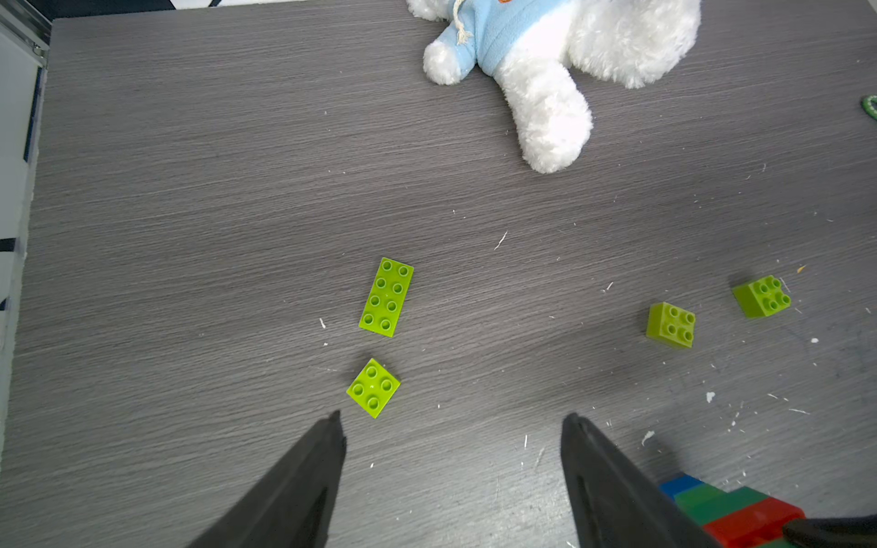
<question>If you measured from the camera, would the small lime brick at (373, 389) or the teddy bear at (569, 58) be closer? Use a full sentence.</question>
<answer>Looking at the small lime brick at (373, 389) and the teddy bear at (569, 58), the camera sits closer to the small lime brick.</answer>
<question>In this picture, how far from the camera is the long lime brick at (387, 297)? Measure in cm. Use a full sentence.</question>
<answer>The range from the camera to the long lime brick at (387, 297) is 27.9 cm.</answer>
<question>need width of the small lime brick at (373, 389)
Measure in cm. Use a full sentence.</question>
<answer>In reality, the small lime brick at (373, 389) is 3.1 cm wide.</answer>
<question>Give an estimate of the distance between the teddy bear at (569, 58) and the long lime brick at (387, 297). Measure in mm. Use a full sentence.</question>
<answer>Taking depth into account, the teddy bear at (569, 58) and the long lime brick at (387, 297) are 295 mm apart.</answer>
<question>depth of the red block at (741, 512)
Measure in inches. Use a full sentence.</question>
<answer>Measured from the camera, the red block at (741, 512) is 8.2 in away.</answer>
